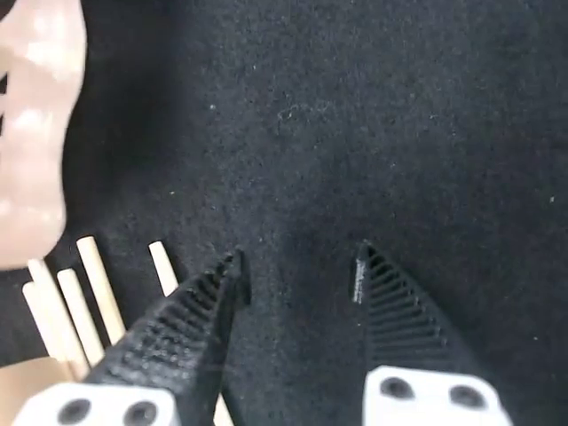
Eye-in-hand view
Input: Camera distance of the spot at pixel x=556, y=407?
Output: 13.6cm
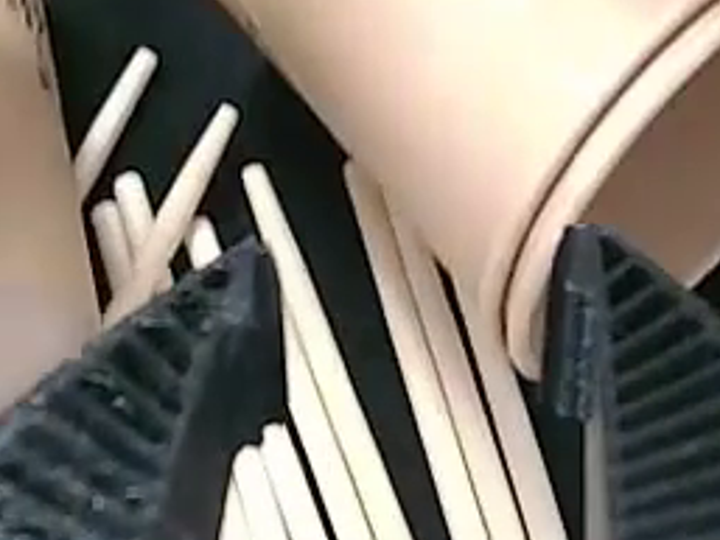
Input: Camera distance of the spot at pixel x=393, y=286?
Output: 22.5cm
